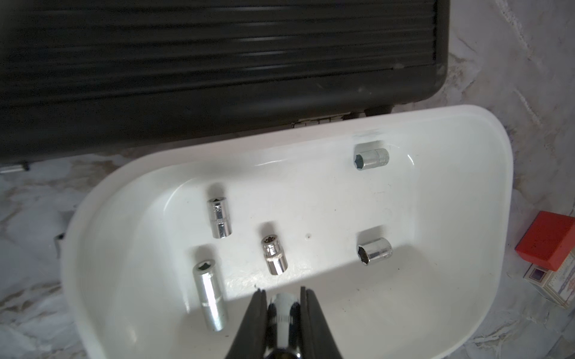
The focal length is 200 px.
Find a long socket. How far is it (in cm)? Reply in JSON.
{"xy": [208, 297], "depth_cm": 14.5}
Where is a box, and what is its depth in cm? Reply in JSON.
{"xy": [467, 217], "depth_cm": 15.2}
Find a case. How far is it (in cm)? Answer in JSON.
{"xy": [217, 62], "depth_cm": 8.0}
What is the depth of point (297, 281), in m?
0.176
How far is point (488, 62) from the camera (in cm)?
18.9
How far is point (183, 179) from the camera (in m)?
0.132
